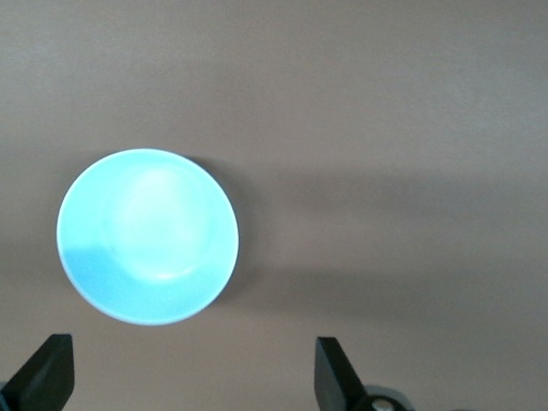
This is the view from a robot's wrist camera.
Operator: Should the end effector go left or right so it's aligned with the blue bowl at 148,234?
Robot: Left
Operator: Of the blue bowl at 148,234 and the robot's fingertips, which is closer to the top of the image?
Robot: The blue bowl at 148,234
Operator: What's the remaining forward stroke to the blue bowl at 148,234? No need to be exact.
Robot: 15 centimetres
